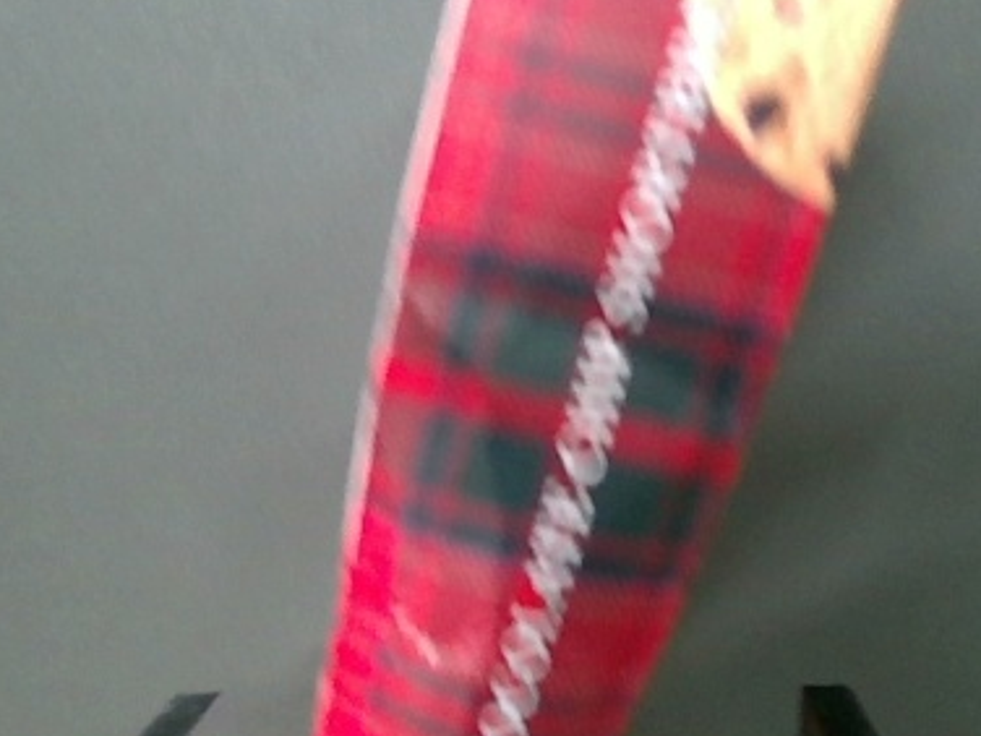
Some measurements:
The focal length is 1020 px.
1. I need to know whether the box @ (601,387) is less than 3.7 cm from the hand's fingertips.
A: No
B: Yes
A
